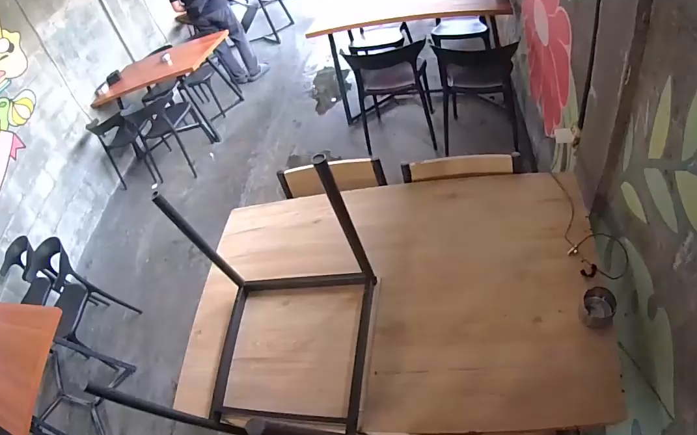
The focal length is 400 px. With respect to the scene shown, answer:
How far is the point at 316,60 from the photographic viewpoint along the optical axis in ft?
12.786

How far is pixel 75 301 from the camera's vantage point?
1952 millimetres

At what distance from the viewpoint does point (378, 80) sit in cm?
223.1

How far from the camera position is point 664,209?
2.026ft

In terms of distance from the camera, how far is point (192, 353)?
0.994 metres

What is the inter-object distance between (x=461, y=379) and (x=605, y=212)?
63.9 cm

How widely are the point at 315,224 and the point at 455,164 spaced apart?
0.449 metres

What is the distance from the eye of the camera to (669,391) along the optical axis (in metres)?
0.538

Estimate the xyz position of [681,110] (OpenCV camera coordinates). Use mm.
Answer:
(582, -231, 521)

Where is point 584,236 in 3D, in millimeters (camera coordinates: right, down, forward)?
(577, 29, 866)

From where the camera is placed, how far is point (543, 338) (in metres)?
0.732

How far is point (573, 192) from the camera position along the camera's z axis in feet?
3.182

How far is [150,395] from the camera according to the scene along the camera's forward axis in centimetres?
179.5

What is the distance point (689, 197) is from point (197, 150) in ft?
10.802

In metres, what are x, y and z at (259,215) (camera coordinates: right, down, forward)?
(-0.293, -0.011, 1.303)

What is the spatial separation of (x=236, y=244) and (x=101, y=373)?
1.583m
